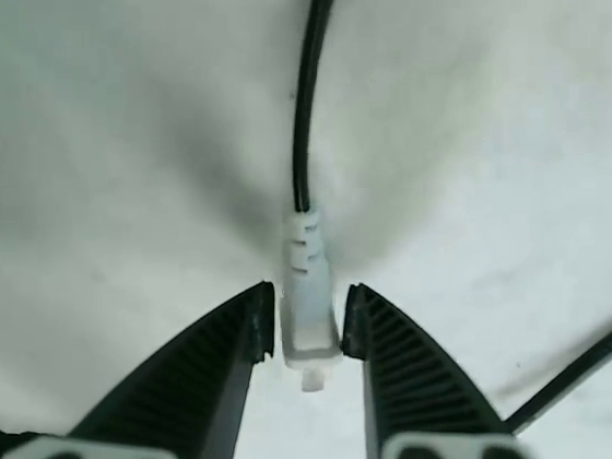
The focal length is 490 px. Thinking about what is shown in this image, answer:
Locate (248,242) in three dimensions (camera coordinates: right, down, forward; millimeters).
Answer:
(-14, 3, 123)

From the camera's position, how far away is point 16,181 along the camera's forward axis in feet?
0.395

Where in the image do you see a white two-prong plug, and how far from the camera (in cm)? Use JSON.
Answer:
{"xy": [308, 307], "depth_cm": 12.0}

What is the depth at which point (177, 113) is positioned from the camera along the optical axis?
0.337ft

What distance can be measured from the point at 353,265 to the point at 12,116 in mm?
84

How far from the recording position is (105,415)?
8.5 centimetres

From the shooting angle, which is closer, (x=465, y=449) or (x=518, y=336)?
(x=465, y=449)

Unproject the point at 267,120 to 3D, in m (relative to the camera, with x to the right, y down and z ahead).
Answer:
(-0.008, -0.022, 0.101)

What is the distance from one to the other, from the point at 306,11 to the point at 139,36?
32 mm

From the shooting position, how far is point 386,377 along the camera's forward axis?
0.094m

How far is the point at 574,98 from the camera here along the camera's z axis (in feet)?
0.295

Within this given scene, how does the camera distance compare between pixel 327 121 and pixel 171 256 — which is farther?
pixel 171 256

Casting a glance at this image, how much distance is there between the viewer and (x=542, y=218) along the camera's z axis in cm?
10.7

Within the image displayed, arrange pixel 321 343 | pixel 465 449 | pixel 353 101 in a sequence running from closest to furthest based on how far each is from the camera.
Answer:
pixel 465 449 < pixel 353 101 < pixel 321 343

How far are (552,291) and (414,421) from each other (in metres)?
0.057

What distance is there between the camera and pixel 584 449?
0.161 metres

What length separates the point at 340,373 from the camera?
153mm

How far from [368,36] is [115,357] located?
0.429 feet
